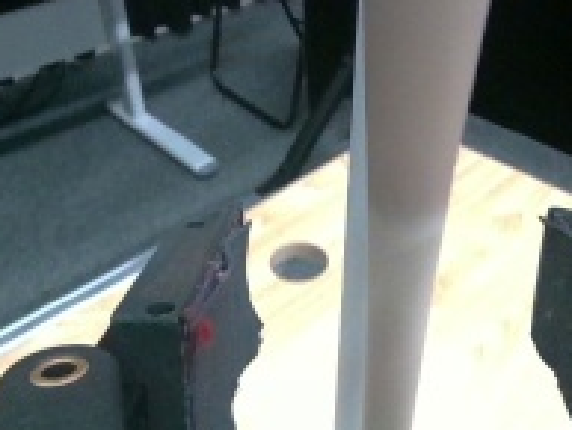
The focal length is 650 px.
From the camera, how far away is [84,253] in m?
1.436

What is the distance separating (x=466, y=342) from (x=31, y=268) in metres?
1.154

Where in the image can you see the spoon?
(404,223)

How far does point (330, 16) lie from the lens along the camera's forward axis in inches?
57.78

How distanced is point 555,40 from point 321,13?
577mm

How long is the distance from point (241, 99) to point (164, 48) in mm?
487

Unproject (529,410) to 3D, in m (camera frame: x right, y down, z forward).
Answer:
(0.164, 0.132, 0.418)

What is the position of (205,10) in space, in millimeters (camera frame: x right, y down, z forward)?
(-281, -733, 2365)

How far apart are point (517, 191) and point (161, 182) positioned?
1154 mm

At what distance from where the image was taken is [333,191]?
2.018 ft

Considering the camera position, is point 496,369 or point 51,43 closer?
point 496,369

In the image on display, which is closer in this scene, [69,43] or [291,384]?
[291,384]

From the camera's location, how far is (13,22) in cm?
150.7

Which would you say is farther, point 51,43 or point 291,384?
point 51,43

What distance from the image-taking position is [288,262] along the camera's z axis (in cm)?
53.9

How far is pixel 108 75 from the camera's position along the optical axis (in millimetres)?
2098

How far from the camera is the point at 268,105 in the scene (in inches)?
75.12

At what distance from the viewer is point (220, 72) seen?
2.088 meters
